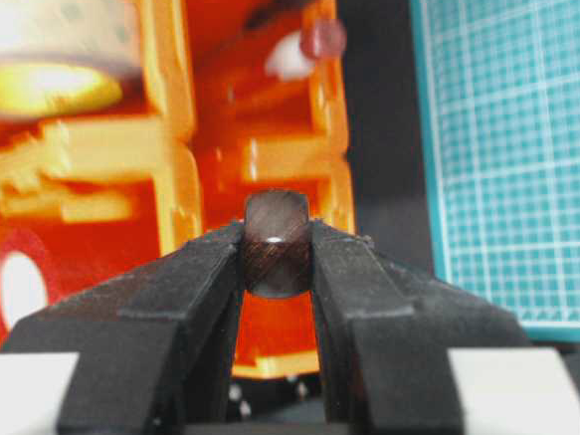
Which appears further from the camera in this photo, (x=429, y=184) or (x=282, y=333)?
(x=429, y=184)

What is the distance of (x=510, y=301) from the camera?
0.430 m

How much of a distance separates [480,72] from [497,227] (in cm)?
10.9

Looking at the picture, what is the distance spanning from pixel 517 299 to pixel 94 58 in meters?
0.312

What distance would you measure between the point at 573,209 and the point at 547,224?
19 millimetres

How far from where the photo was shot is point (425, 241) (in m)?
0.477

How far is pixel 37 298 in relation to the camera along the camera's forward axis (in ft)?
0.900

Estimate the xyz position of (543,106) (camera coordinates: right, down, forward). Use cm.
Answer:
(16.4, -7.2, 40.8)

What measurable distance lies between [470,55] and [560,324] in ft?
0.632

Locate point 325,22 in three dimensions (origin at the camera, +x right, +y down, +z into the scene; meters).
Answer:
(0.018, -0.097, 0.313)

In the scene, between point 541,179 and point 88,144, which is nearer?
point 88,144

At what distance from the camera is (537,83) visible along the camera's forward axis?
1.347 ft

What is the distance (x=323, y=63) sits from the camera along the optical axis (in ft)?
1.096

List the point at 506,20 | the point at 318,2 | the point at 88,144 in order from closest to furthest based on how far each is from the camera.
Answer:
the point at 88,144, the point at 318,2, the point at 506,20

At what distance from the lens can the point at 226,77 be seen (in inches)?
15.91

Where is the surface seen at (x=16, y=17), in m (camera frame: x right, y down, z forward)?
(-0.106, -0.077, 0.241)

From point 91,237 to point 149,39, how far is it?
0.089 m

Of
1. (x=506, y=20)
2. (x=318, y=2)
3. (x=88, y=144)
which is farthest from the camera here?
(x=506, y=20)

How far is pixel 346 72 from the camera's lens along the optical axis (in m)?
0.526

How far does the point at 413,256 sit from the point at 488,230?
6.7cm

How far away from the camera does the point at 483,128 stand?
0.439 metres

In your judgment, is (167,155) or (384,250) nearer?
(167,155)

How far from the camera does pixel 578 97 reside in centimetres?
39.3
